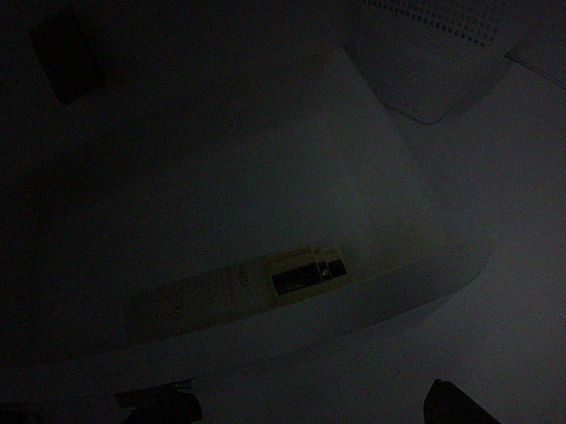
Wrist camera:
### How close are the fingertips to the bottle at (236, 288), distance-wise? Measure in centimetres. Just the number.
5.7

